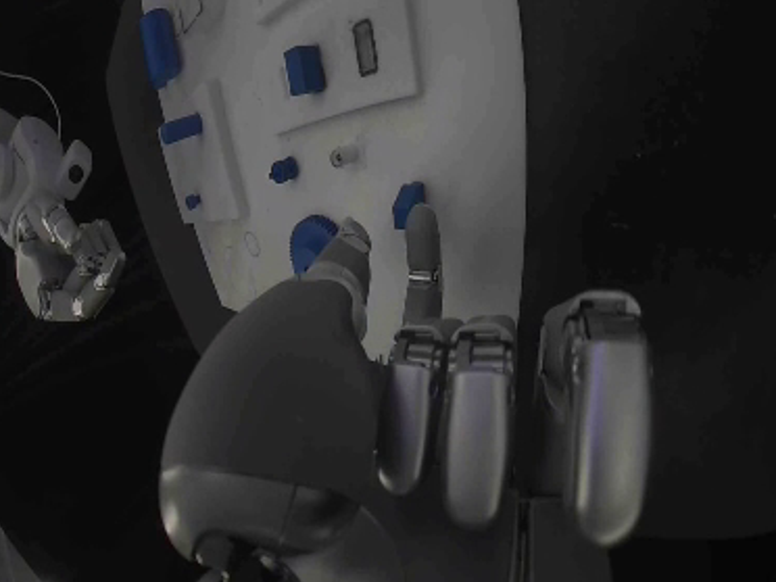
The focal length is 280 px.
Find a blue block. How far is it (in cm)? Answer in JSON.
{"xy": [303, 65], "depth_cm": 13.1}
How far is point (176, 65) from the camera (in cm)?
20.8
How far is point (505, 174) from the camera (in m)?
0.124
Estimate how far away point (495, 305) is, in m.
0.155
